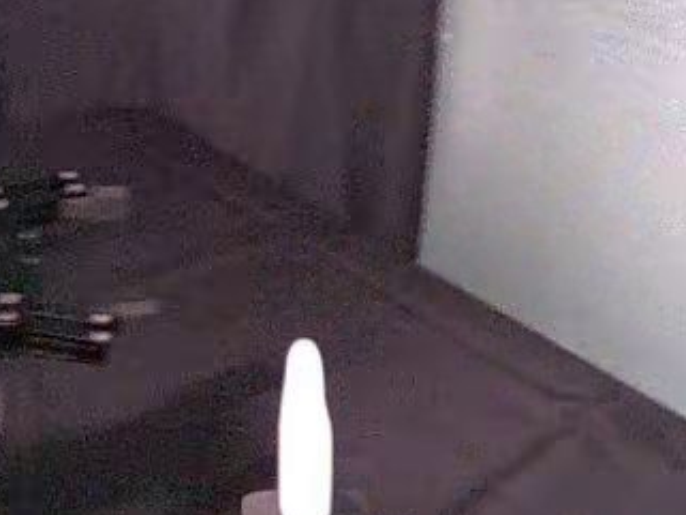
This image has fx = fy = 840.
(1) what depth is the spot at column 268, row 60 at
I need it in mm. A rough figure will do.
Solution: 909 millimeters
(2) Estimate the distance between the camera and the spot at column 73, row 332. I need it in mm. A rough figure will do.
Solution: 374 millimeters
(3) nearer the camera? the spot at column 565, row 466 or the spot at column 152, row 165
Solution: The spot at column 565, row 466
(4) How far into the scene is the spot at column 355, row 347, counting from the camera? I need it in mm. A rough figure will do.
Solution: 542 millimeters
